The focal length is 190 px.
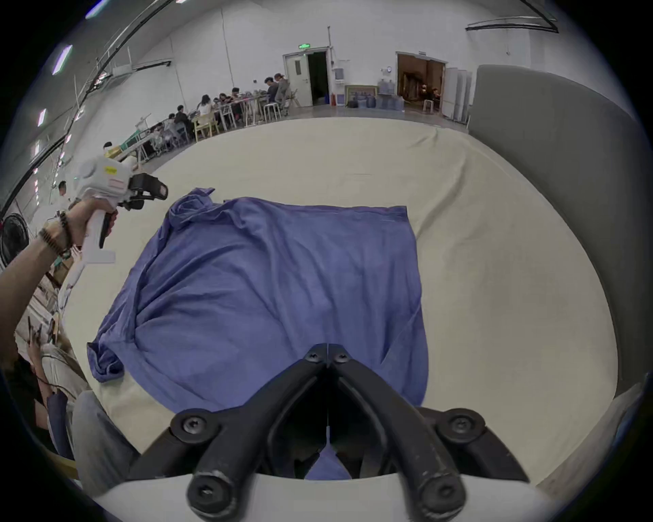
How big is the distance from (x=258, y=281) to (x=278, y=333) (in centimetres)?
7.8

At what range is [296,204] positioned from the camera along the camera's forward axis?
0.355 meters

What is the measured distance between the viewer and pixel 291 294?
0.229 meters

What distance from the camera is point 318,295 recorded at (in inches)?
8.88

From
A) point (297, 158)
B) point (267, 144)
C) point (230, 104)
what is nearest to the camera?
point (297, 158)

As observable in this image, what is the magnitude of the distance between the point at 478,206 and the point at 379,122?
801mm

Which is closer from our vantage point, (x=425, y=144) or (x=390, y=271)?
(x=390, y=271)

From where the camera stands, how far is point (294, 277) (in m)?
0.245

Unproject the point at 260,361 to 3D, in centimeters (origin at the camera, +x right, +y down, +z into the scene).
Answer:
(-6.9, 10.4, 17.7)

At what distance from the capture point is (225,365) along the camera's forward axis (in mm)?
171

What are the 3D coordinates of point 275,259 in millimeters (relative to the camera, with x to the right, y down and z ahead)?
(-71, -3, 262)

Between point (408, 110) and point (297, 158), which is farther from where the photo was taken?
point (408, 110)

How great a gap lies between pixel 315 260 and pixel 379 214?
145 mm

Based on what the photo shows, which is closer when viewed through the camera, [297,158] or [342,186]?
[342,186]

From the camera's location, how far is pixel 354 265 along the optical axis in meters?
0.249

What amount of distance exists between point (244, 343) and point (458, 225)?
0.377m

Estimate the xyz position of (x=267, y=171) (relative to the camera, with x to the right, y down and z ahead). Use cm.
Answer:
(-16.2, -24.7, 47.8)

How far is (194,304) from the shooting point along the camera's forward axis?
0.731 ft

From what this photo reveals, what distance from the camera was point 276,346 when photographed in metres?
0.187

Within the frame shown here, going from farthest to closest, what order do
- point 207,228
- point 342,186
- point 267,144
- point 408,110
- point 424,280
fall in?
point 408,110, point 267,144, point 342,186, point 207,228, point 424,280

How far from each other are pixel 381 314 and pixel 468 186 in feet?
1.415

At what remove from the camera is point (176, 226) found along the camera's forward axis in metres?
0.335

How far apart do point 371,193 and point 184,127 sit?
6.306 meters
